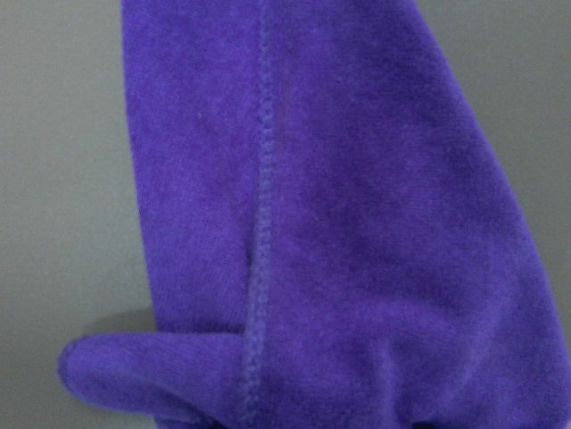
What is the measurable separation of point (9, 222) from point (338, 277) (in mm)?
112

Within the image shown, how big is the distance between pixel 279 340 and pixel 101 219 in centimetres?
7.1

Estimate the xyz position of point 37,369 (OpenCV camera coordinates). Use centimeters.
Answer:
(-8.6, 5.4, 14.2)

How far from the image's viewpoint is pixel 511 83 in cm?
13.8

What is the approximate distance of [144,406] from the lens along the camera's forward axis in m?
0.13

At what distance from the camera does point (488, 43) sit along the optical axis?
136 mm

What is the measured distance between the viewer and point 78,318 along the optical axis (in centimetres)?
14.1

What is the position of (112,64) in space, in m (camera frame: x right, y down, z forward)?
(-0.056, -0.048, 0.134)

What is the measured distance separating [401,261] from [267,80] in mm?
74

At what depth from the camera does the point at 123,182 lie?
5.41 inches

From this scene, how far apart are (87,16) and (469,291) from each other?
151 mm

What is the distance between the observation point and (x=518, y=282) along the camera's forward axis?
0.14 m

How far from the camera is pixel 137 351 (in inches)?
5.01

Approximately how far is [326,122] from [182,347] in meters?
0.09

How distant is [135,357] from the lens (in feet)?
0.42

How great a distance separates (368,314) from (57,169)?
113 mm

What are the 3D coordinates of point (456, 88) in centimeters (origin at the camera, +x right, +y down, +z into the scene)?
(5.5, -4.0, 13.3)

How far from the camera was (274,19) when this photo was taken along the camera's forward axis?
0.436 feet
